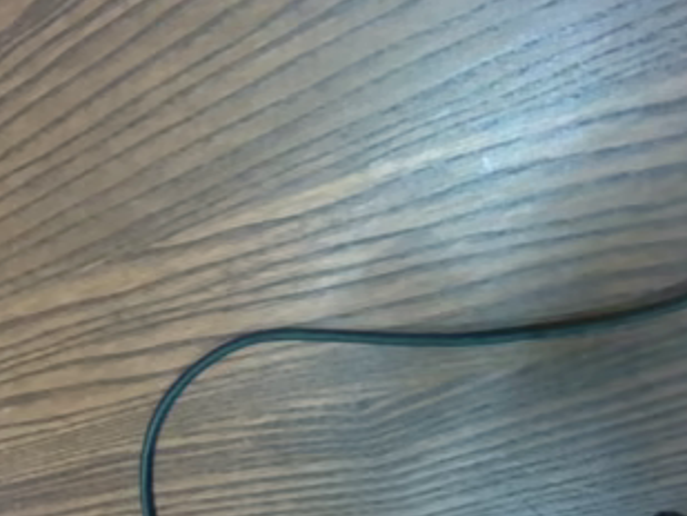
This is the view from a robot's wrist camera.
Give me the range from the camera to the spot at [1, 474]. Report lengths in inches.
The spot at [1, 474] lies at roughly 11.3 inches from the camera.
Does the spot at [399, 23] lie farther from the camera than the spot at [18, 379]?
no
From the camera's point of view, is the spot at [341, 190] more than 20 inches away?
no
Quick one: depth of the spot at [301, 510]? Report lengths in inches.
The picture puts the spot at [301, 510] at a depth of 9.9 inches.
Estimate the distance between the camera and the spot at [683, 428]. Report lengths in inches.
The spot at [683, 428] is at a depth of 8.5 inches.
